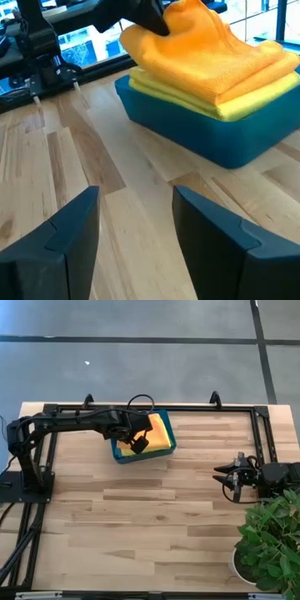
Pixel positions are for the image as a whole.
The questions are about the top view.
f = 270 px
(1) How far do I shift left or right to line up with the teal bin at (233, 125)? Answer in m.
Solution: Maybe 0.107 metres to the right.
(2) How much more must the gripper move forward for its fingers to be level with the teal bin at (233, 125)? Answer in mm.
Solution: 164 millimetres or so.
